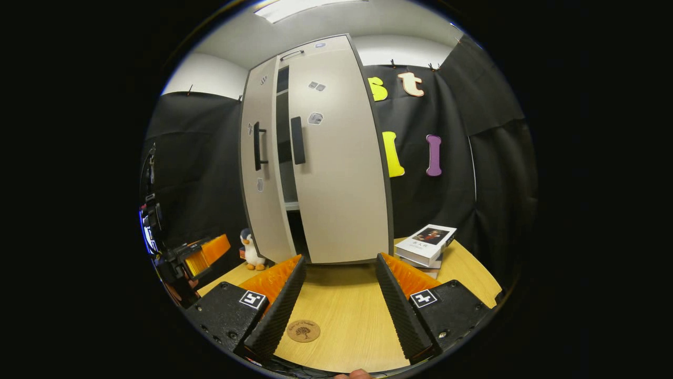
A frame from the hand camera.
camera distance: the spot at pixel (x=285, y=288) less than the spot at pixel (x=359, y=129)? yes
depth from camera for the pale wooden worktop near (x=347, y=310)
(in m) 0.323 metres
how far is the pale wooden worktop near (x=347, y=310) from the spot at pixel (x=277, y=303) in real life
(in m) 0.368 metres
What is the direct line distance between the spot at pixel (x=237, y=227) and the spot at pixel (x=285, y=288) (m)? 0.896 metres
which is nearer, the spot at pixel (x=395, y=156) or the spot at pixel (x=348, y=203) the spot at pixel (x=348, y=203)
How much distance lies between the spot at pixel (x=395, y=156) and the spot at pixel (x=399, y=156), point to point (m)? 0.024 metres
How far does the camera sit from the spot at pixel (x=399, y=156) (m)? 0.778 metres
